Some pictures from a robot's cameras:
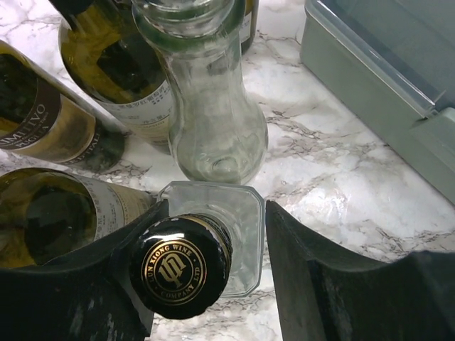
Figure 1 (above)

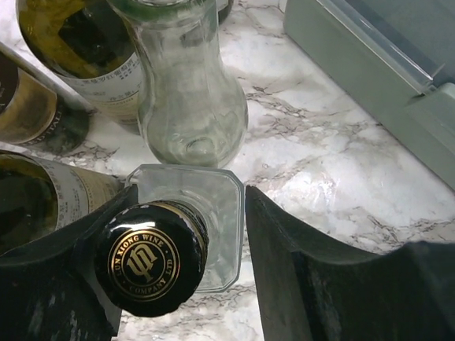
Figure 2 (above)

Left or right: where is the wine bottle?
Left
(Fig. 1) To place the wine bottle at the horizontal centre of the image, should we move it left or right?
Right
